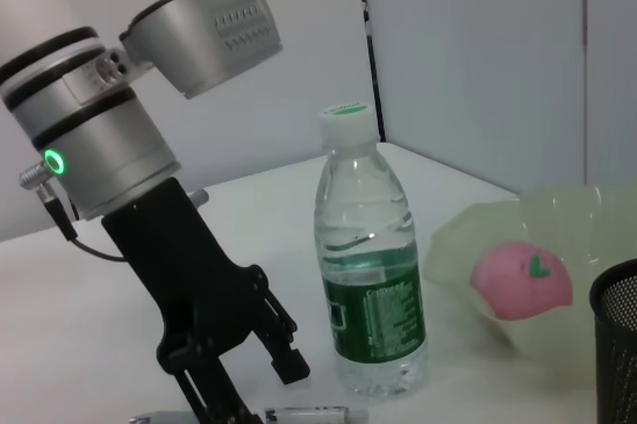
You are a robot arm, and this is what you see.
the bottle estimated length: 18 centimetres.
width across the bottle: 6 centimetres.
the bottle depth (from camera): 40 centimetres.
